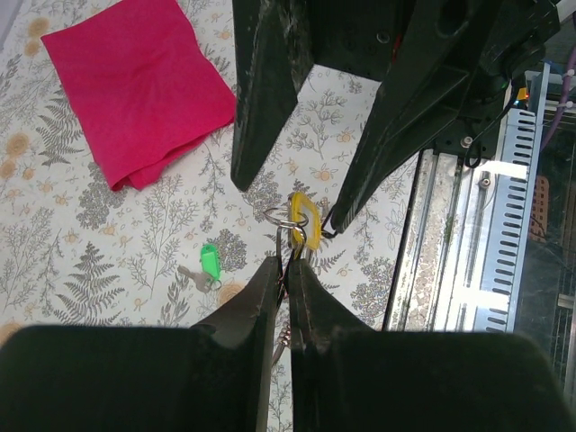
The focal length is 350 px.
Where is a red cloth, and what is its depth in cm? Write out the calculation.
Location: (147, 96)
Opposite edges: (79, 118), (206, 60)
Span in the image = √((206 − 79)² + (118 − 60)²) = 140 px
Actual span ≈ 20.6 cm
Distance from the camera = focal length × actual span / span in the image = 350 × 20.6 / 140 = 51.5 cm
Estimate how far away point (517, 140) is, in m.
0.42
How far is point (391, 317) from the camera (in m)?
0.40
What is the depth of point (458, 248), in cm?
40.4
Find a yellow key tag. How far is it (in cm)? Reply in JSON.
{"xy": [297, 202], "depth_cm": 15.1}
